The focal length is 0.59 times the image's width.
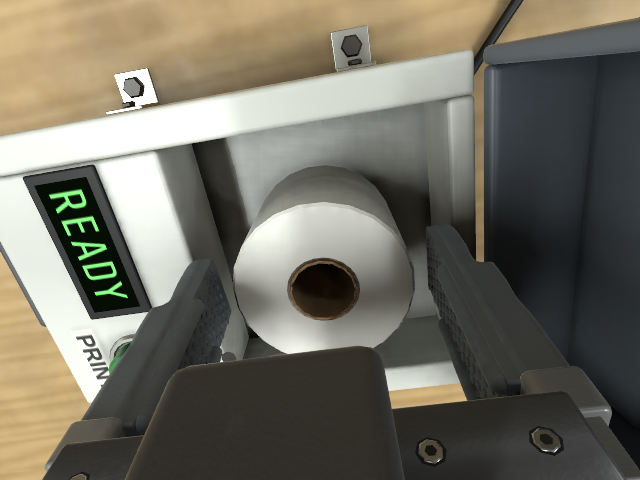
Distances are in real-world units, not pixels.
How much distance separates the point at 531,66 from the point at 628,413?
0.457 feet

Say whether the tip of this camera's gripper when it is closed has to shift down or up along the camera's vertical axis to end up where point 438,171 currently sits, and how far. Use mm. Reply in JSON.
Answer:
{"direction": "up", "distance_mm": 42}

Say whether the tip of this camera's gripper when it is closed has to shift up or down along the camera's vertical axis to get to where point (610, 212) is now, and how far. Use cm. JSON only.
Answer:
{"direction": "up", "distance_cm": 2.3}

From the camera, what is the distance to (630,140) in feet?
0.416

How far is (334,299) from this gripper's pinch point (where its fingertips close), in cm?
1.4

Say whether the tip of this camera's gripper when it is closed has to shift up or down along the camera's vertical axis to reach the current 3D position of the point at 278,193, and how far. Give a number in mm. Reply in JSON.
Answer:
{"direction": "up", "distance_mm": 33}

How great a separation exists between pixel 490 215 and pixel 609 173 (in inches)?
1.65

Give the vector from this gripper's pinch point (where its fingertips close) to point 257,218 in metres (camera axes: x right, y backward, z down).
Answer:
(-0.027, -0.001, -0.022)

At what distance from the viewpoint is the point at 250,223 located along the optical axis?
0.201 m

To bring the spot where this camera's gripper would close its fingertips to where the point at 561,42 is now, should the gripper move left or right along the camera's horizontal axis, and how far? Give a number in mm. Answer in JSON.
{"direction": "right", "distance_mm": 59}

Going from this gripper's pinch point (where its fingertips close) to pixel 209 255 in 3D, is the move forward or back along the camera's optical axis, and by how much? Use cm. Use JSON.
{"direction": "forward", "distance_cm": 2.8}

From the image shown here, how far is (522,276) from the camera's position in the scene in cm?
15.9

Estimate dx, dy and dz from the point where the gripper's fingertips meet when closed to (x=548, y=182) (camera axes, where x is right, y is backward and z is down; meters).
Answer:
(0.085, 0.013, -0.035)

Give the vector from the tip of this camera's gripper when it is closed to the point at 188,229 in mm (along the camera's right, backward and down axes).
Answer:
(-58, -8, -17)

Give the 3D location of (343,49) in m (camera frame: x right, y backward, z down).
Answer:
(0.014, -0.225, -0.111)

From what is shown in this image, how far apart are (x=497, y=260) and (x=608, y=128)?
59 mm

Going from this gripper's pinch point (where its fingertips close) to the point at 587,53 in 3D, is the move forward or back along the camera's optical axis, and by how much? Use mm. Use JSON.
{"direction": "back", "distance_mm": 68}

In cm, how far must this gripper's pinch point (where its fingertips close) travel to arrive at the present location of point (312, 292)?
1.4

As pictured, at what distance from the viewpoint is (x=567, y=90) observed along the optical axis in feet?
0.436

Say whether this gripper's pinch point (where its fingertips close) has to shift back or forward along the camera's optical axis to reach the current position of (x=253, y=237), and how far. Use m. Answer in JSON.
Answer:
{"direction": "back", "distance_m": 0.019}
